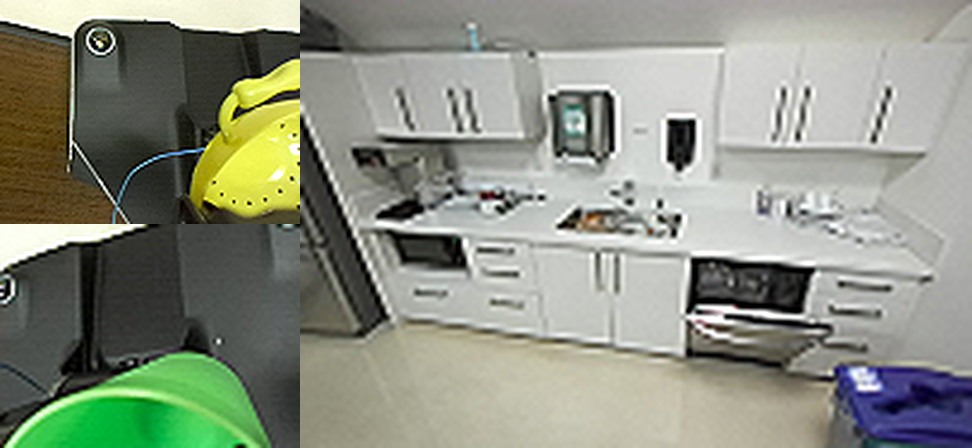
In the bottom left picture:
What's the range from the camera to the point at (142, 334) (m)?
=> 0.555 m from the camera.
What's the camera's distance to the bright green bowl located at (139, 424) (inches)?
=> 6.9 in, roughly.
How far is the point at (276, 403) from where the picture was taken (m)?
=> 0.397 m.
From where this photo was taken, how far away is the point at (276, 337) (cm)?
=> That's 40.3 cm.
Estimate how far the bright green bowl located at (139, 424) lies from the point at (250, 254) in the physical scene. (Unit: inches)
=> About 12.9 in apart.
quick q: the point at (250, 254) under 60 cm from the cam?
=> yes
